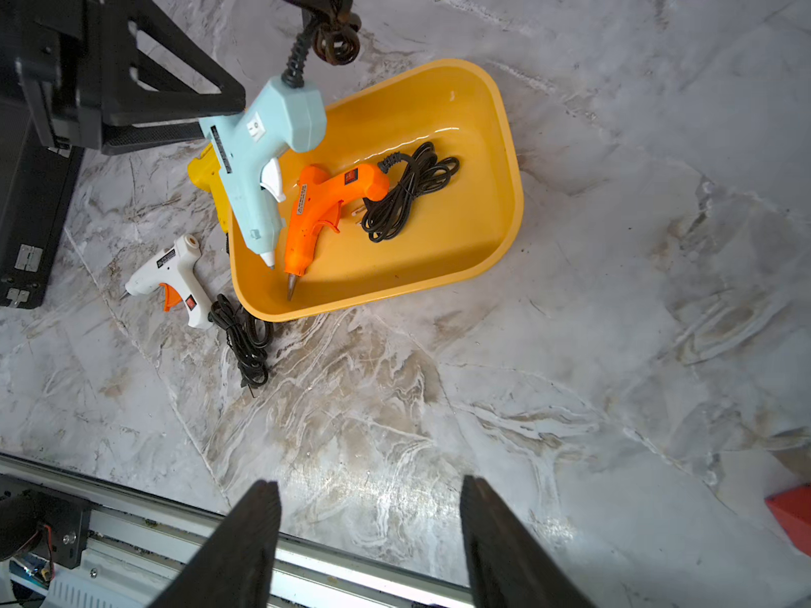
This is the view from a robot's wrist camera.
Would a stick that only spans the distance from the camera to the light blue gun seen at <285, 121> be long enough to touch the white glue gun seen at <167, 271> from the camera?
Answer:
no
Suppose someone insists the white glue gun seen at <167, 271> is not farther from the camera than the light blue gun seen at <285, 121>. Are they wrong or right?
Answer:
wrong
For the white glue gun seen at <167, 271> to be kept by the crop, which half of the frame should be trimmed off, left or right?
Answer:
right
